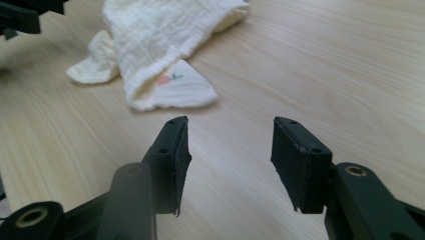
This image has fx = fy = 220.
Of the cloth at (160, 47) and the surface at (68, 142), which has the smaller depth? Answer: the surface at (68, 142)
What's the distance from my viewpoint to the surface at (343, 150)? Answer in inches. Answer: 6.1 in
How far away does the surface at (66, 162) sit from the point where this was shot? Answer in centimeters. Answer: 19.4 cm
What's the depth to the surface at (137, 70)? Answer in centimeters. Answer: 23.5 cm
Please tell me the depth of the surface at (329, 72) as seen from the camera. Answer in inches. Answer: 7.9 in
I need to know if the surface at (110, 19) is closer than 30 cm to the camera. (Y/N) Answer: Y
